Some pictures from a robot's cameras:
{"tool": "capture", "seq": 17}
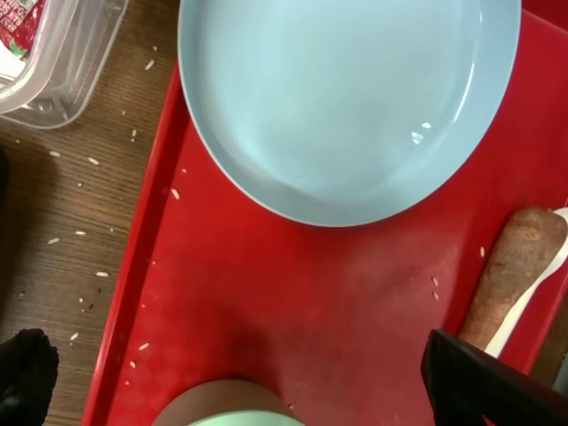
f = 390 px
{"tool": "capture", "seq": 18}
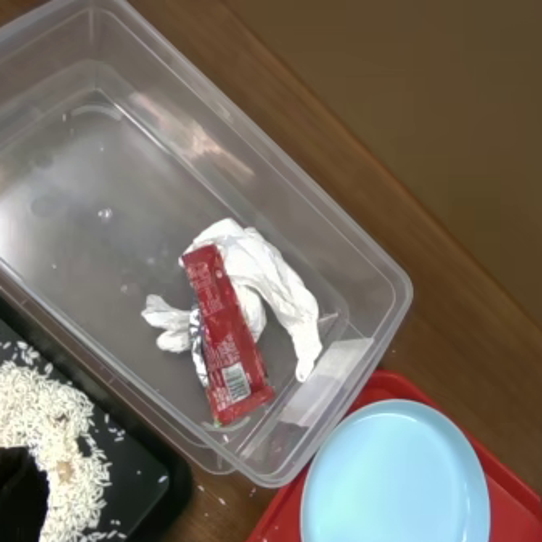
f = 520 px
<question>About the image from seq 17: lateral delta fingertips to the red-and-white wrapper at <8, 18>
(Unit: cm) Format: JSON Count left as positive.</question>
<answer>{"left_cm": 10.5}</answer>
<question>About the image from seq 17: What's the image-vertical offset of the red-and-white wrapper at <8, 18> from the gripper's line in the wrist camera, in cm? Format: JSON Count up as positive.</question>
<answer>{"up_cm": 7.6}</answer>
